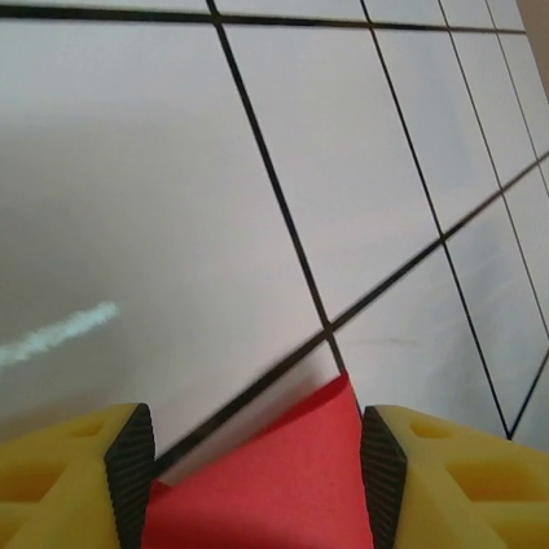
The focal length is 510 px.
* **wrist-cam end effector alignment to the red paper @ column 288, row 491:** 0.8 cm to the right, 3.7 cm down
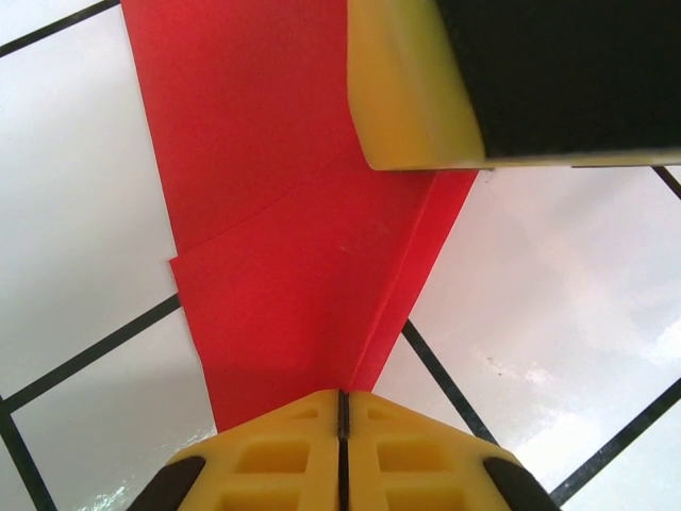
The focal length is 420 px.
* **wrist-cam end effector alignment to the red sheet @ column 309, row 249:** 1.0 cm to the left, 2.1 cm up
